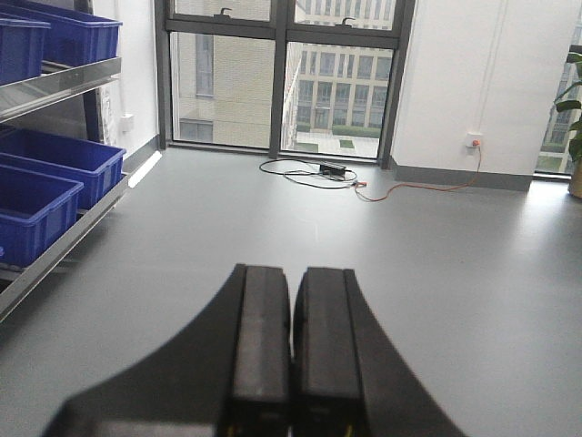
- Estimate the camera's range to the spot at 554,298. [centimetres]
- 185.5 centimetres
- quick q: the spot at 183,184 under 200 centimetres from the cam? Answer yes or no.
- no
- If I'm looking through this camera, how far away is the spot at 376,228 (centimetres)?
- 222.7 centimetres
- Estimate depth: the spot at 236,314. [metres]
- 0.102 metres
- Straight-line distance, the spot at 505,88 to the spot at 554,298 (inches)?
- 60.0 inches
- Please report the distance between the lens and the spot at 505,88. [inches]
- 112.9 inches
